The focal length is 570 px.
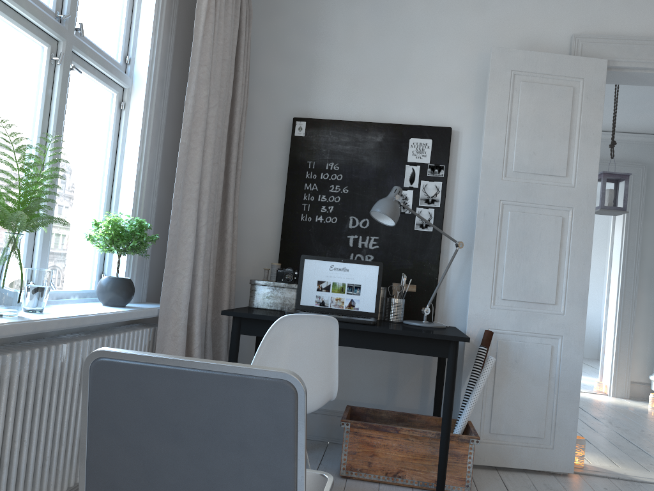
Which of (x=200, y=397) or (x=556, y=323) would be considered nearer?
(x=200, y=397)

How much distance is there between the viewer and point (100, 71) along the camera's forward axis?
2445mm

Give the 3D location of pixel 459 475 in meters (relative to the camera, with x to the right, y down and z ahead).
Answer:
(0.63, 1.04, 2.69)

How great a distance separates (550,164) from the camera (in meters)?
3.18

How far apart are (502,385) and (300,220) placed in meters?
1.48

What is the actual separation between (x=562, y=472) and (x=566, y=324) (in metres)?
0.83

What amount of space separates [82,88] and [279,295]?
1.38 metres

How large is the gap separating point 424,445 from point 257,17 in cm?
270

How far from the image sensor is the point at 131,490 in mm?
1086

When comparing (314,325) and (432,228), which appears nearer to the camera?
(314,325)

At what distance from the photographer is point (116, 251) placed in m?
2.32

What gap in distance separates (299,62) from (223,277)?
4.64ft

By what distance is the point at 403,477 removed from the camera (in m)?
2.72

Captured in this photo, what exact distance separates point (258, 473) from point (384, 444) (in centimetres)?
182

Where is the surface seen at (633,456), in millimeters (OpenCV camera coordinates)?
(1992, 1306, 3684)

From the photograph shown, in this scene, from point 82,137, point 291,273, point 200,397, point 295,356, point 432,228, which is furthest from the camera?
point 432,228

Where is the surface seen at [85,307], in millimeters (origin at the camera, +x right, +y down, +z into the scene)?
(-964, 204, 2259)

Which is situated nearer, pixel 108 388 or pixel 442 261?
pixel 108 388

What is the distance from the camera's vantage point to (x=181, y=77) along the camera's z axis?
10.0ft

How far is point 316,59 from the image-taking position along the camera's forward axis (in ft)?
11.5

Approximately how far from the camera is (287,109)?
3.50 metres

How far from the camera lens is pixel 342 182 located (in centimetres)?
338

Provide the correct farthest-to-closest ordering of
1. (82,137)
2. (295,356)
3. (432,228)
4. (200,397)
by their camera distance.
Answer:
1. (432,228)
2. (82,137)
3. (295,356)
4. (200,397)
